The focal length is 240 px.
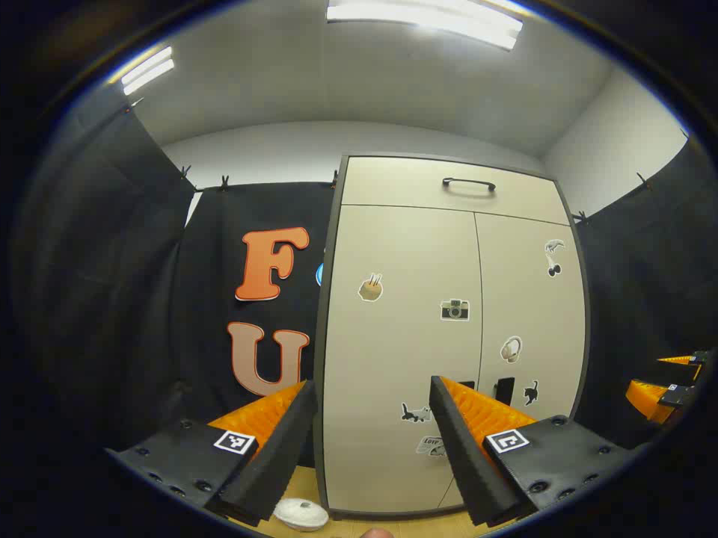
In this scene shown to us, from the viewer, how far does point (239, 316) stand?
79.3cm

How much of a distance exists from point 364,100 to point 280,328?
6.444 feet

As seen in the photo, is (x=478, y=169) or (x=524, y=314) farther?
(x=478, y=169)

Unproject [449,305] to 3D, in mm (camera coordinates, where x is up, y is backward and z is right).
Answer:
(-65, -346, 139)

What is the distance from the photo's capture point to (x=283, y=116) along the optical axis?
1694mm

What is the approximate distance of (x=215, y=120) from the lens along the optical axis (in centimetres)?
160.3

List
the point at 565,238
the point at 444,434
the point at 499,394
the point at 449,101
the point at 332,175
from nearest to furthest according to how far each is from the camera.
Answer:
the point at 444,434
the point at 499,394
the point at 565,238
the point at 332,175
the point at 449,101

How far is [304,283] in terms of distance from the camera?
83.3 centimetres

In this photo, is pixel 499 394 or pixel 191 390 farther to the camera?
pixel 191 390

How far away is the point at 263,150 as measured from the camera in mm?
1582

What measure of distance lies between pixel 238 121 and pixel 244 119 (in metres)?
0.07

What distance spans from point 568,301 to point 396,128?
2016 millimetres

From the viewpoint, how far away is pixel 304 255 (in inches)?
34.37

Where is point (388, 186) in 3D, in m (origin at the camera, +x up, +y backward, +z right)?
(0.184, -0.439, 0.056)

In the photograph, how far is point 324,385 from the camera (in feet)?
1.07

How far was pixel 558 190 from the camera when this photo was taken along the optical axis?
40.4 cm

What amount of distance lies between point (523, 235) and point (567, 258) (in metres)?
0.12

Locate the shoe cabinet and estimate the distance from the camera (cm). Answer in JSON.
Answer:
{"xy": [454, 336], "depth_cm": 32.9}
